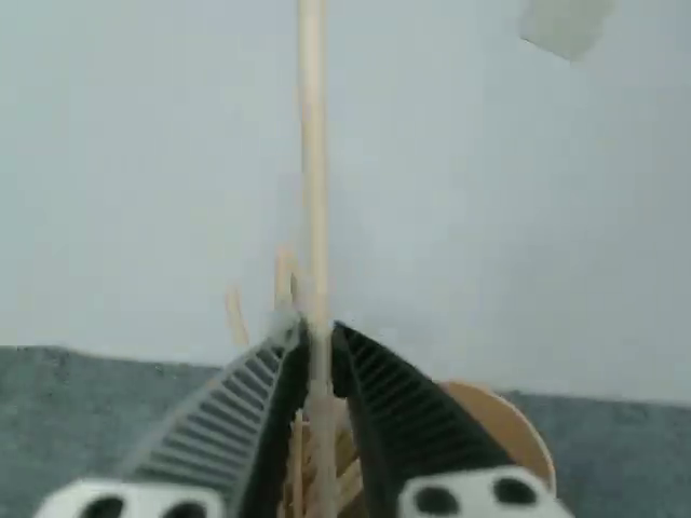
Of the two, pixel column 370, row 409 and pixel column 388, row 48, the one nearest the camera is pixel column 370, row 409.
The estimated depth of pixel column 540, row 283 from the camera is 45.1 centimetres.
The distance of pixel column 436, row 63 from pixel column 150, row 37 is about 18.0 centimetres.
A straight line from pixel column 540, row 283 to pixel column 611, row 135 would be 14.3 centimetres long.
